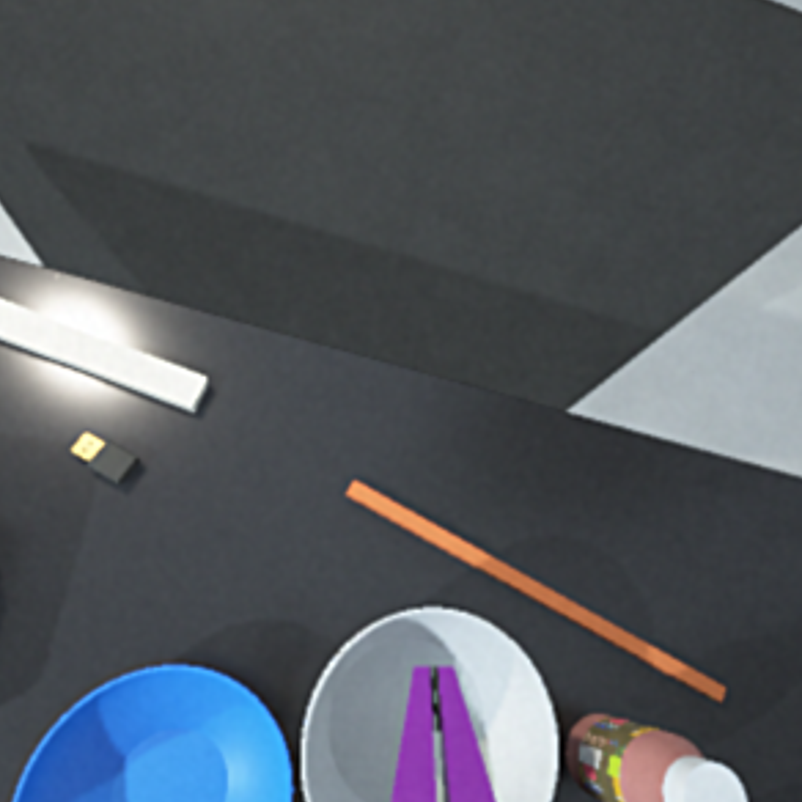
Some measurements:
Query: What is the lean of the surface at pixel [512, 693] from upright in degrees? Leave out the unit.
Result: 13
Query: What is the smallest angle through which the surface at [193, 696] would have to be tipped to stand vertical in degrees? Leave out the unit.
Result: 51
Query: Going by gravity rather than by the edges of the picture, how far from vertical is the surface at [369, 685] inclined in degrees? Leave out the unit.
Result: 90
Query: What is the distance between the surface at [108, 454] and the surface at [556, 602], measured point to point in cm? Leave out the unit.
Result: 27.2
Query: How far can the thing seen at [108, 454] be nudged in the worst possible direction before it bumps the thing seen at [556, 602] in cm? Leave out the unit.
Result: 11.9
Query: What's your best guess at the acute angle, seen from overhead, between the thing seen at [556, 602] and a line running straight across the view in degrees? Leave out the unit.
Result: 28
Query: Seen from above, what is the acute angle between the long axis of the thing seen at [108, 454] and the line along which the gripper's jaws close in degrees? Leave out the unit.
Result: 28
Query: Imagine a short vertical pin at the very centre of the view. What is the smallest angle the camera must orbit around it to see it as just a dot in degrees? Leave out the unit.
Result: 25
